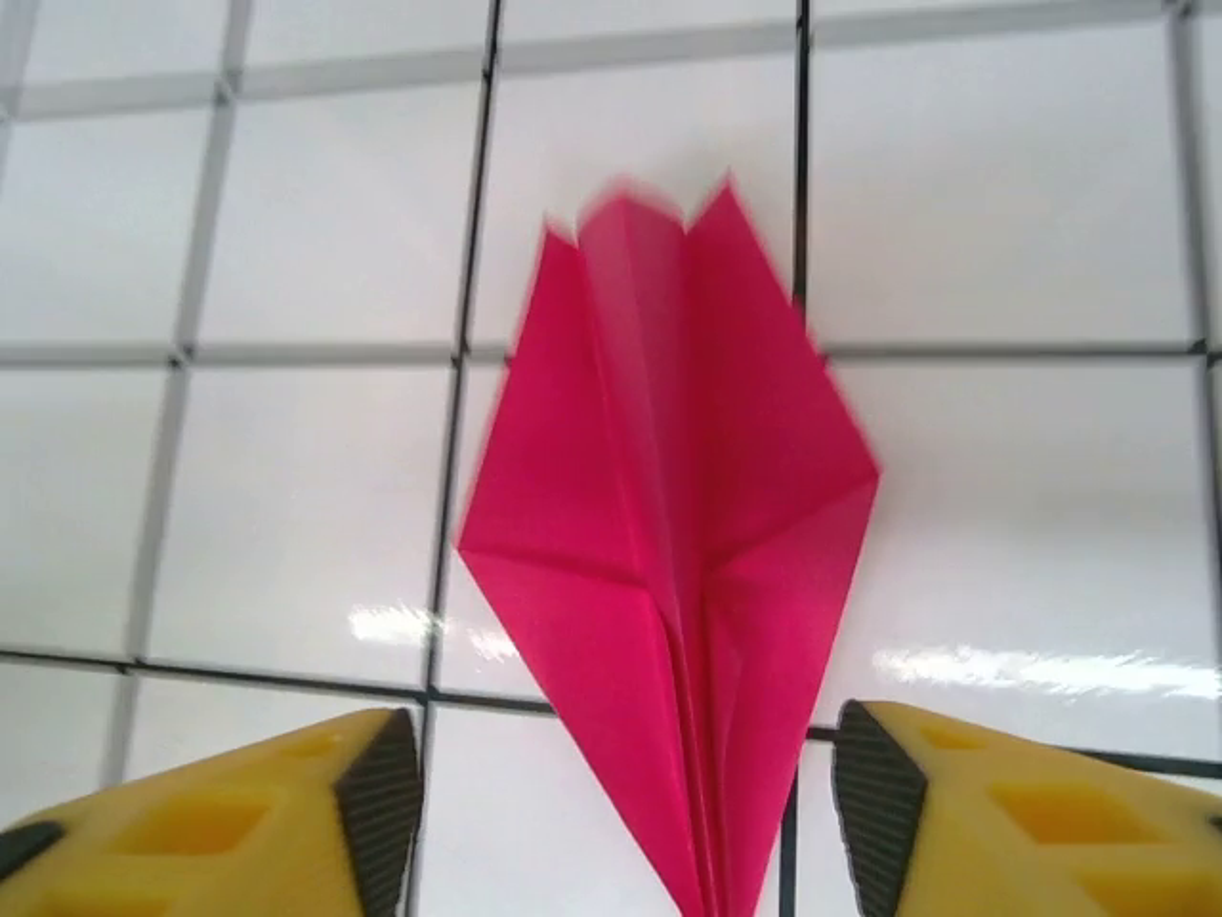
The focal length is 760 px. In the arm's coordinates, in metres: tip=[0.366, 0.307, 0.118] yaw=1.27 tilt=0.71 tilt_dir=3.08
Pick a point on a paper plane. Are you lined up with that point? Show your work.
Paper plane: pixel (659, 574)
Where the gripper would land if lowered straight down: (701, 693)
Offset right in the image ~ -0.009 m
Offset up in the image ~ 0.028 m
Image right, in the arm's axes = (cos(yaw), sin(yaw)) = (cos(1.27), sin(1.27)) = (0.296, 0.955)
Image up, in the arm's axes = (-sin(yaw), cos(yaw)) = (-0.955, 0.296)
Move = offset right * image right + offset up * image up = -0.009 * (0.296, 0.955) + 0.028 * (-0.955, 0.296) = (-0.029, 0.000) m
New position = tip + move = (0.366, 0.307) + (-0.029, 0.000) = (0.337, 0.307) m
Distance to move = sqrt((-0.029)**2 + 0.000**2) = 0.029 m
Lined up (within 0.02 m)? 0.029 >= 0.02, so no
